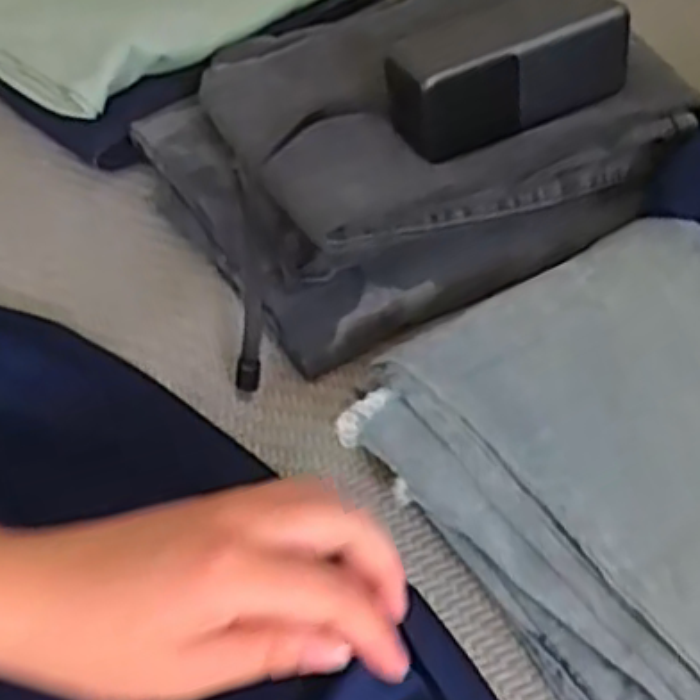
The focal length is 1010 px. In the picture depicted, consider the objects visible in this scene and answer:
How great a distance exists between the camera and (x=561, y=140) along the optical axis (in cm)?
56.2

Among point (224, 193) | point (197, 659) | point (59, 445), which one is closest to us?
point (197, 659)

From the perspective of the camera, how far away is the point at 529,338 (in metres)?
0.473

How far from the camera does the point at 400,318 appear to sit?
1.754 feet

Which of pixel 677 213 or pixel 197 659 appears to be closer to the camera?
pixel 197 659

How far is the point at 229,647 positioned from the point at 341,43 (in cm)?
42.2

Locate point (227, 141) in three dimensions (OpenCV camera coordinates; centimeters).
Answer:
(-7.3, -12.5, 62.2)

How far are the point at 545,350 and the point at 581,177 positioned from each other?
0.142m

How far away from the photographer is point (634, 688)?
1.217 feet

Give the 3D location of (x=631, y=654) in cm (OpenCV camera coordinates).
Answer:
(10.6, 11.5, 36.9)

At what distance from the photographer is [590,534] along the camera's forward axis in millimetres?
396

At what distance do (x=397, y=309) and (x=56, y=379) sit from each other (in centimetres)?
17.7

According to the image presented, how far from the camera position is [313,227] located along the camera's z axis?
525 millimetres

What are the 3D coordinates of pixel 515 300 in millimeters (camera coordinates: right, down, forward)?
(82, -24, 495)

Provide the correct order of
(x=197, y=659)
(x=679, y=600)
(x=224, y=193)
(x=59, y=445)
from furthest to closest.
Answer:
(x=224, y=193), (x=59, y=445), (x=679, y=600), (x=197, y=659)

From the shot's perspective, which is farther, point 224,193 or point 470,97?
point 224,193

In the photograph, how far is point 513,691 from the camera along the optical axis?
401 mm

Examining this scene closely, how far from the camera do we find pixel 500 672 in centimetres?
40.6

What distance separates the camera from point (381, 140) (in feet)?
1.873

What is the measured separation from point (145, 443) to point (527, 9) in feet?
1.060

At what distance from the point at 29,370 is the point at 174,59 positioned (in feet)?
0.887

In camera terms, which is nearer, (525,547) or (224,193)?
(525,547)

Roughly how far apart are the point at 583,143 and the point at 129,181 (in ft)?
1.010
